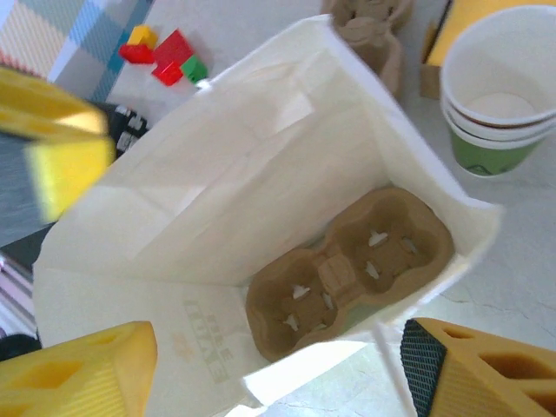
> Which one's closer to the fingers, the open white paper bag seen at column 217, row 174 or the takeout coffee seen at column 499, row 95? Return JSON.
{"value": "open white paper bag"}
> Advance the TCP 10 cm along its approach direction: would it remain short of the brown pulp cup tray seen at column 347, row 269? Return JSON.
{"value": true}
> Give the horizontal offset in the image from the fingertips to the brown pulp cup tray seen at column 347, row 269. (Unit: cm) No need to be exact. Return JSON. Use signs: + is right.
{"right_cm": 7}
